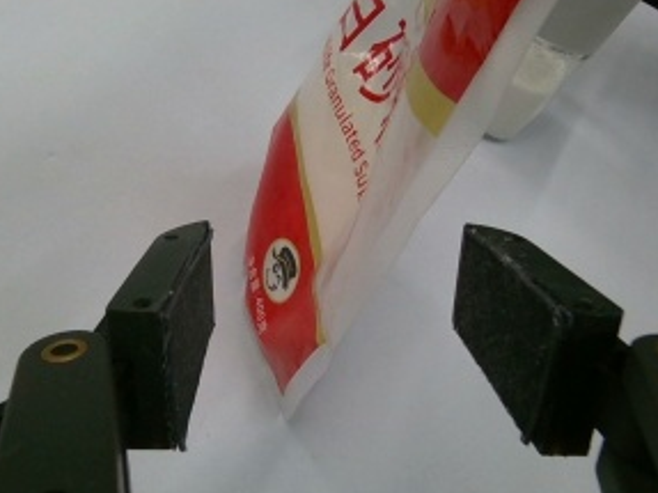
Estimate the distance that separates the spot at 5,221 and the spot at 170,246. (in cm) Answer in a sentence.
The spot at 170,246 lies at a distance from the spot at 5,221 of about 14.0 cm.

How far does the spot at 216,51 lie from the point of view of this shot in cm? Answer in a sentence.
The camera is separated from the spot at 216,51 by 28.4 cm.

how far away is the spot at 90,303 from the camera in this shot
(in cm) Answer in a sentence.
The spot at 90,303 sits 18.4 cm from the camera.

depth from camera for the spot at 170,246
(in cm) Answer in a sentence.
The distance between the lens and the spot at 170,246 is 9.3 cm.

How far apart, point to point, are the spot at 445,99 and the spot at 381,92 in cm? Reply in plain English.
Straight-line distance, the spot at 445,99 to the spot at 381,92: 6.5 cm.

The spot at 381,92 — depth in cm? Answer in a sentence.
The picture puts the spot at 381,92 at a depth of 14.1 cm.

